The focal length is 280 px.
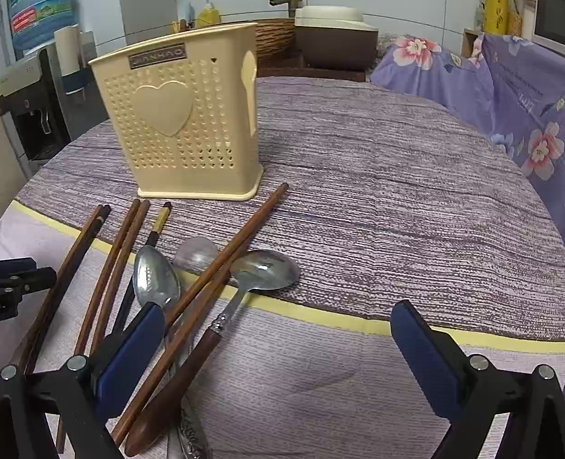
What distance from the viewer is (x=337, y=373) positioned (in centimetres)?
14.3

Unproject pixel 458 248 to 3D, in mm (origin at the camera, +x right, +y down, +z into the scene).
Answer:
(145, 16, 201)

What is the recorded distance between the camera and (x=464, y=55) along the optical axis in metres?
0.854

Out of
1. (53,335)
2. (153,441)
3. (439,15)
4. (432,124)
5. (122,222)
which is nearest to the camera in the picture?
(153,441)

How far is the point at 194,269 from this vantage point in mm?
195

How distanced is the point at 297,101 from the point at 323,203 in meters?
0.282

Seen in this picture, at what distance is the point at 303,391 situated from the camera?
0.447 ft

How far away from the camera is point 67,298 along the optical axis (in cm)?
18.0

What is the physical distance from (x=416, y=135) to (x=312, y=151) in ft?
0.531

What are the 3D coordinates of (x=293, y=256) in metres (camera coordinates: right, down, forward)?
(0.008, 0.020, 0.210)

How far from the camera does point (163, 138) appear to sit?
223mm

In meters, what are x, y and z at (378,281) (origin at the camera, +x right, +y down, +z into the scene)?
(0.067, 0.037, 0.188)

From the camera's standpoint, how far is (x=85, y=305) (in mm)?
177

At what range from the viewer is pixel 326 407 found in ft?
0.421

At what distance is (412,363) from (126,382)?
100 millimetres

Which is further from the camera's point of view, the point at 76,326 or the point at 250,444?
the point at 76,326

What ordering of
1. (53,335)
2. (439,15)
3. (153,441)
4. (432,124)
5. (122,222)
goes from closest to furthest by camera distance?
1. (153,441)
2. (53,335)
3. (122,222)
4. (432,124)
5. (439,15)

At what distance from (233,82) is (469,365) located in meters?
0.210

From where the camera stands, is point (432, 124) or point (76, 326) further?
point (432, 124)

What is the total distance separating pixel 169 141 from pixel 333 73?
0.613 meters

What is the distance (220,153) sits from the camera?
22.9cm

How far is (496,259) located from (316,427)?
19.2 cm

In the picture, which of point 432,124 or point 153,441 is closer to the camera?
point 153,441
